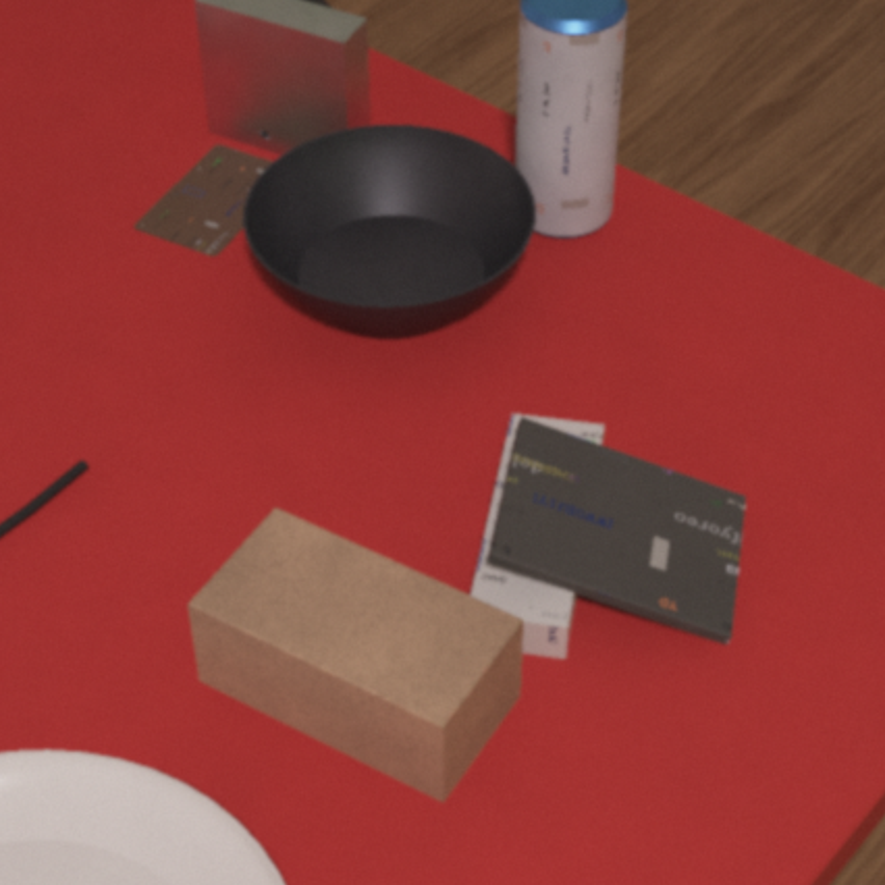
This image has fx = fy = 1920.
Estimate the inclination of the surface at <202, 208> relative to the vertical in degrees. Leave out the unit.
90
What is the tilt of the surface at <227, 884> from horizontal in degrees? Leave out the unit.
25
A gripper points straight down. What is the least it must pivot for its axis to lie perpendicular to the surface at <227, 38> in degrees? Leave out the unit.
90
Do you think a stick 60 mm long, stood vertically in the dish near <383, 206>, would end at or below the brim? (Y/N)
N
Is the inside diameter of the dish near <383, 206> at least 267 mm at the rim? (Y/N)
N
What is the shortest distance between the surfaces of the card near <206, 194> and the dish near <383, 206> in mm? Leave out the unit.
38
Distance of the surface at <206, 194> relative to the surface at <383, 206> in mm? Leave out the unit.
101
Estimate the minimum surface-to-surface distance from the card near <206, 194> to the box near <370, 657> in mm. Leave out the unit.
238
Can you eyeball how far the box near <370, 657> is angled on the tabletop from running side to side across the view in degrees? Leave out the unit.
31
